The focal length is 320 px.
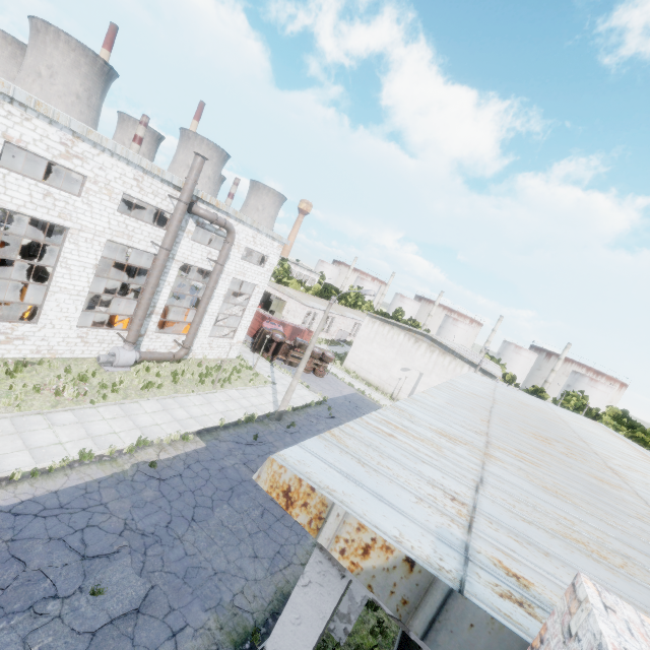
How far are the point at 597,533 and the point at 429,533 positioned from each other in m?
2.60

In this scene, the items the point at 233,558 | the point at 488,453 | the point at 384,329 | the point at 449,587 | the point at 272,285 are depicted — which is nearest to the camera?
the point at 449,587

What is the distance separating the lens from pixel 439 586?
2086mm

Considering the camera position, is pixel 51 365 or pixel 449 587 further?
pixel 51 365

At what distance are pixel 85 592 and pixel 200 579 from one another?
295 centimetres

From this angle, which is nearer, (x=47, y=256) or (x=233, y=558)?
(x=233, y=558)

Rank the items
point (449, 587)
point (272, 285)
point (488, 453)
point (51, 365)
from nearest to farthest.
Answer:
1. point (449, 587)
2. point (488, 453)
3. point (51, 365)
4. point (272, 285)

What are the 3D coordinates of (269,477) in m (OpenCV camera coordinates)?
(-0.47, 1.30, 2.77)

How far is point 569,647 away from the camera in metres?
1.51

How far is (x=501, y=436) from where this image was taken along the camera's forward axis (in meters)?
6.55

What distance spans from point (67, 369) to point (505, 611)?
20202 millimetres

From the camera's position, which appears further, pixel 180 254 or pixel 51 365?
pixel 180 254

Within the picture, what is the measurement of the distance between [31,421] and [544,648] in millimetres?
16855

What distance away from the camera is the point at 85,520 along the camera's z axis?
33.0ft

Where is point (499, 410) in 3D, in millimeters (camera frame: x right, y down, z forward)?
(5146, 2535, 9602)

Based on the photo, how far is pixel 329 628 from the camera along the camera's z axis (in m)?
10.1

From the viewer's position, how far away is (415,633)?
213cm

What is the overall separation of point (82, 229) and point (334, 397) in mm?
22730

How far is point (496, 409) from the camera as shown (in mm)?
9578

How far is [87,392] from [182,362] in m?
8.17

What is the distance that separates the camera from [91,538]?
9.62 metres

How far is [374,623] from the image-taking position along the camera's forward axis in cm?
1104

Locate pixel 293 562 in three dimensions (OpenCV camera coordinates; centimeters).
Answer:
(-117, 868, 1189)
